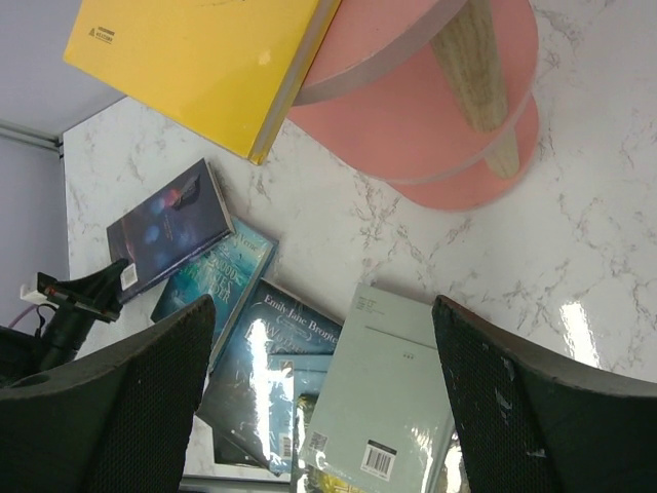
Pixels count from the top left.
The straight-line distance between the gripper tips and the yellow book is 10.3cm.
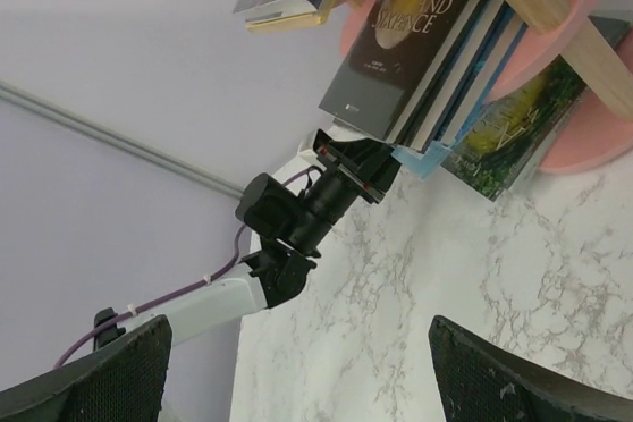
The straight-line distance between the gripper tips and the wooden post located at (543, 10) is 34.7cm.
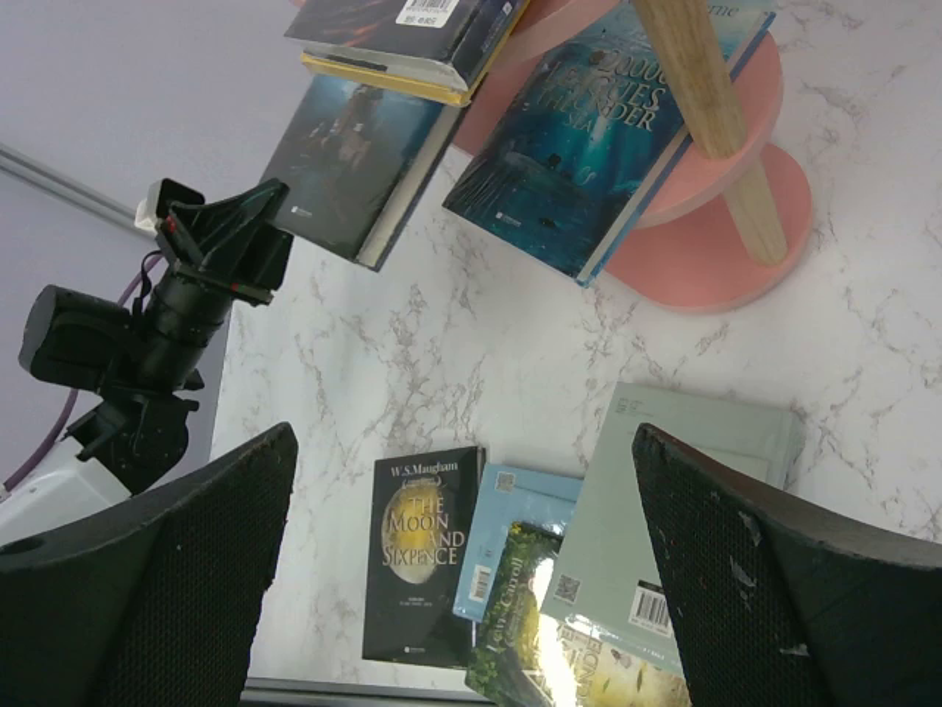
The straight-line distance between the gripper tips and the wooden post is 24.6cm.
